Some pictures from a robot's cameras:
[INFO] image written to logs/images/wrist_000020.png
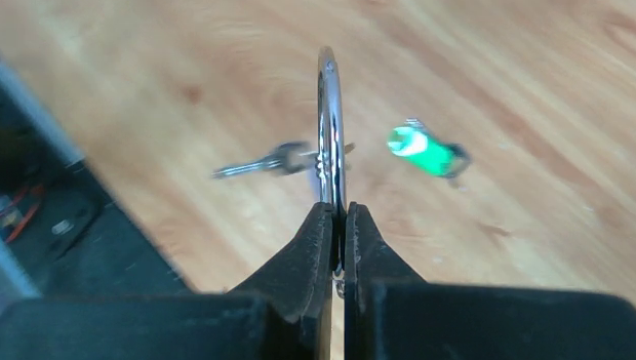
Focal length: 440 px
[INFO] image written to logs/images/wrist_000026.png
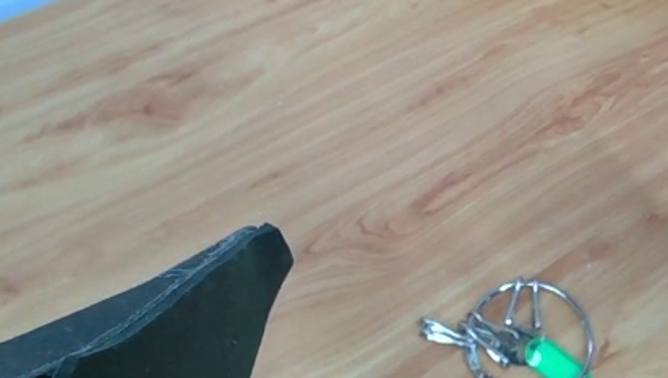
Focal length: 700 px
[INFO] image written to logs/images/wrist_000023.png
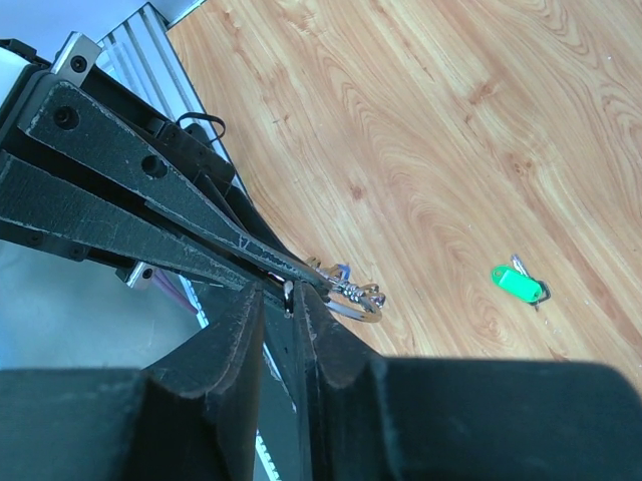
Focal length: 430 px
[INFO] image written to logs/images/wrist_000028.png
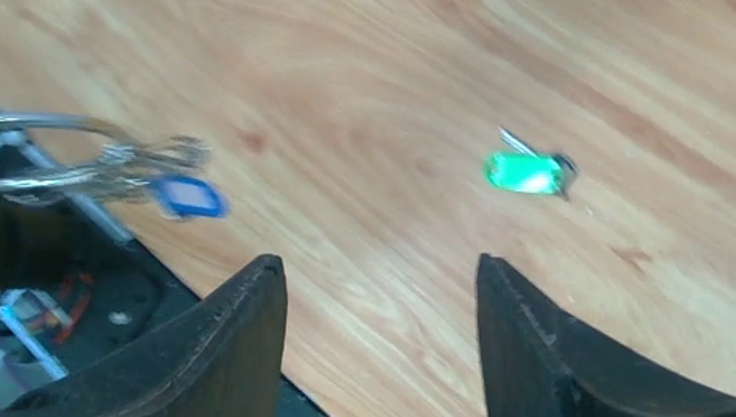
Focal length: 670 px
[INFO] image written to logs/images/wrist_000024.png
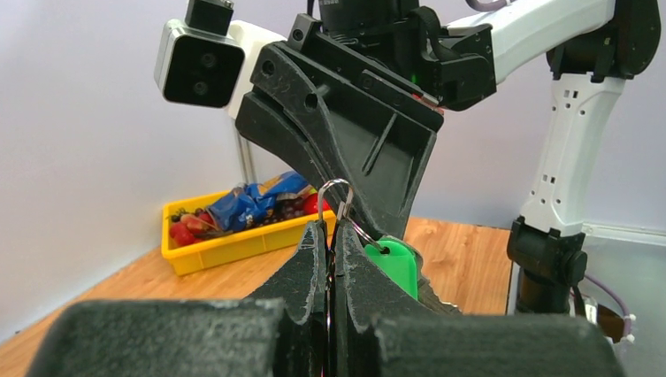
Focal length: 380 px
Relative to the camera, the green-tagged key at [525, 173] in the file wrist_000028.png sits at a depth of 0.406 meters.
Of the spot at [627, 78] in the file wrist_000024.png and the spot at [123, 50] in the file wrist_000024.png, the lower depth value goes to the spot at [627, 78] in the file wrist_000024.png.
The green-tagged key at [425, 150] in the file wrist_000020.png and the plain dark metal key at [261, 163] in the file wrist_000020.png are 0.129 meters apart.
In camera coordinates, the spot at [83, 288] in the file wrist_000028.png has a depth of 0.516 meters.
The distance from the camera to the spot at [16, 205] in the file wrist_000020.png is 0.420 meters.
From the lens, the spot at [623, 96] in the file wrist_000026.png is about 0.533 meters away.
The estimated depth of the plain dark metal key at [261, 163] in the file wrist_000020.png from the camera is 0.354 meters.
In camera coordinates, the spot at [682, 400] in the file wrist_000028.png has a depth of 0.069 meters.
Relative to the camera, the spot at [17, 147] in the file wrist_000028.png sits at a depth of 0.544 meters.
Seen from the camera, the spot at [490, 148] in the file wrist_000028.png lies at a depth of 0.420 meters.
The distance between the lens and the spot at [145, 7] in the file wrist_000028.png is 0.516 meters.
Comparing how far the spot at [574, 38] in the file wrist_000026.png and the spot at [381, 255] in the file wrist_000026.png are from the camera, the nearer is the spot at [381, 255] in the file wrist_000026.png.
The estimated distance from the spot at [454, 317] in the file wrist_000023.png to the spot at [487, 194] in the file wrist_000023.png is 0.133 meters.
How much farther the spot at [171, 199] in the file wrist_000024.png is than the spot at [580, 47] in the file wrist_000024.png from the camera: 0.491 meters.
